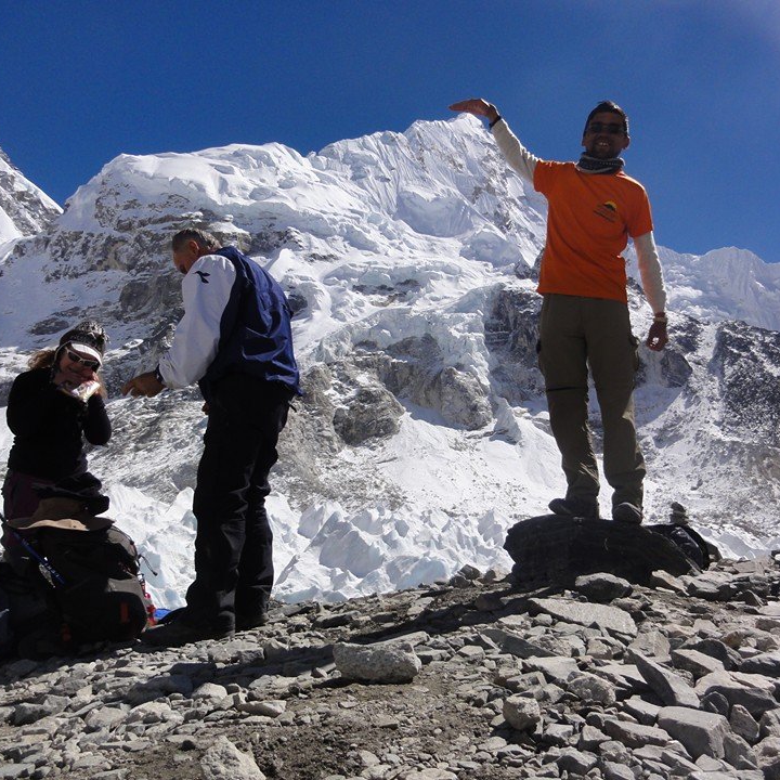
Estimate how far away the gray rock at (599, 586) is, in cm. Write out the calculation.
Edge pixels: (573, 585), (632, 591)
Real span ≈ 25.1 cm
Span in the image = √((632 − 573)² + (591 − 585)²) = 59 px
Focal length ≈ 710 px
Distance from the camera = focal length × real span / span in the image = 710 × 25.1 / 59 = 302.1 cm
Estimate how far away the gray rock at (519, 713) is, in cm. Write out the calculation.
Edge pixels: (501, 712), (541, 712)
Real span ≈ 9.6 cm
Span in the image = 541 − 501 = 40 px
Distance from the camera = focal length × real span / span in the image = 710 × 9.6 / 40 = 170.4 cm
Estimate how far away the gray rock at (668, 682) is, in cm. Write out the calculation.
Edge pixels: (629, 655), (700, 702)
Real span ≈ 22.9 cm
Span in the image = √((700 − 629)² + (702 − 655)²) = 85 px
Distance from the camera = focal length × real span / span in the image = 710 × 22.9 / 85 = 191.3 cm
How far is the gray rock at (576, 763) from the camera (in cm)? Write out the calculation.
Edge pixels: (560, 755), (595, 766)
Real span ≈ 8.1 cm
Span in the image = √((595 − 560)² + (766 − 755)²) = 37 px
Distance from the camera = focal length × real span / span in the image = 710 × 8.1 / 37 = 155.4 cm
